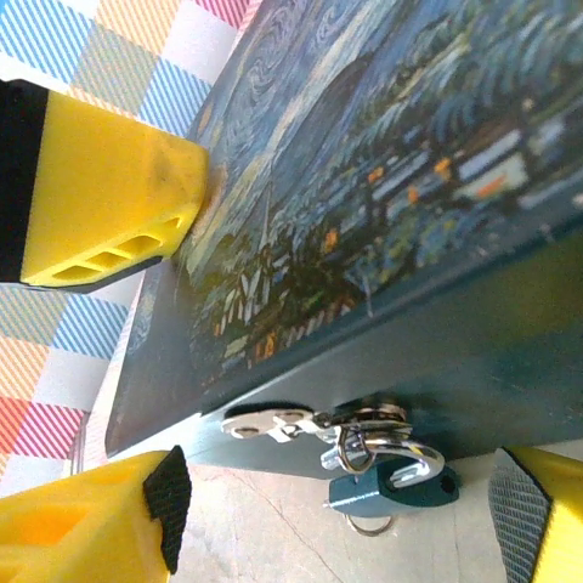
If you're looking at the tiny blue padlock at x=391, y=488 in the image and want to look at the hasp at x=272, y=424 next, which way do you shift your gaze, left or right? left
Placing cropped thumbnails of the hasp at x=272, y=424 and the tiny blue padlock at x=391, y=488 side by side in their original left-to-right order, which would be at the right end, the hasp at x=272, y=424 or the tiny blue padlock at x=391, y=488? the tiny blue padlock
